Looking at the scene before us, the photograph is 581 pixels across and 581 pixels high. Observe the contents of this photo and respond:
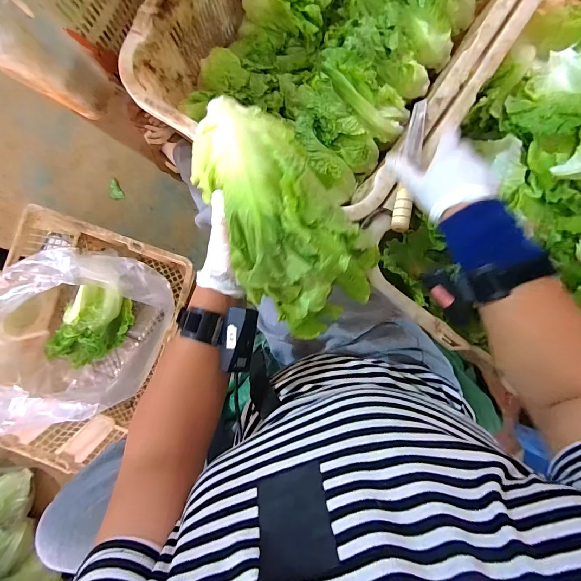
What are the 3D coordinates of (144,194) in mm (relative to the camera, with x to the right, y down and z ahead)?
(-417, -275, 934)

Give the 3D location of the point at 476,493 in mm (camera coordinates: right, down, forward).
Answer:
(101, 111, 207)

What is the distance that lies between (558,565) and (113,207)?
0.986m

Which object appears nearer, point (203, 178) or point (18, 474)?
point (203, 178)

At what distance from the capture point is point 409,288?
56.7cm

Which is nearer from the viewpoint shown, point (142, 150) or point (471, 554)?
point (471, 554)

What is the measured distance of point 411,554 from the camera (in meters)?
0.191

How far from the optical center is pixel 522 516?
0.632 feet

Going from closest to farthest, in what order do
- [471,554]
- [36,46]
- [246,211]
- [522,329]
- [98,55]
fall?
[471,554], [246,211], [522,329], [36,46], [98,55]

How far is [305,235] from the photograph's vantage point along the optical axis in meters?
0.303

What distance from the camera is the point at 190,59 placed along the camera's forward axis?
65.9cm

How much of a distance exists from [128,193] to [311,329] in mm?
783

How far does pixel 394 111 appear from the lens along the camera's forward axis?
0.663m

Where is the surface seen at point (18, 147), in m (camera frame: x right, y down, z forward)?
(-0.818, -0.431, 0.951)

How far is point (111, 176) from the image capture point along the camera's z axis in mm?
877

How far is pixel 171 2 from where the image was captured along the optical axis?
1.734 feet

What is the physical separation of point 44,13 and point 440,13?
0.655m

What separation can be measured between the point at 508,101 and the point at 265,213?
52.2 centimetres

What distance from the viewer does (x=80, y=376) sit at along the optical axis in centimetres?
79.0

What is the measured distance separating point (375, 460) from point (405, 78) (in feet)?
2.208

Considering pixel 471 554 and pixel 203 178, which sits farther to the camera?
pixel 203 178

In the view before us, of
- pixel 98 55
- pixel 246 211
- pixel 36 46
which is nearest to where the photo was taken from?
pixel 246 211
